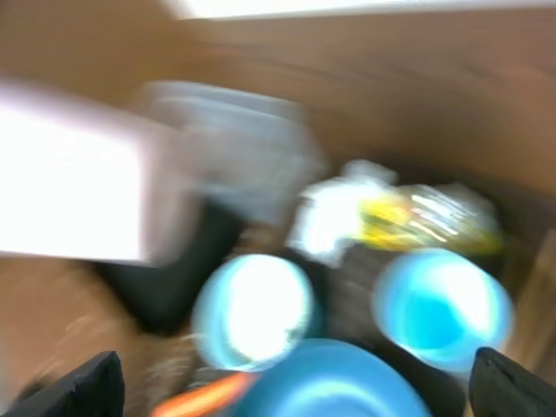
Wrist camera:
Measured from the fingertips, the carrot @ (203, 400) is 40.1 centimetres away.
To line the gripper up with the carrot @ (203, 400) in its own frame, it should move 10.5 centimetres left and 28.4 centimetres down.
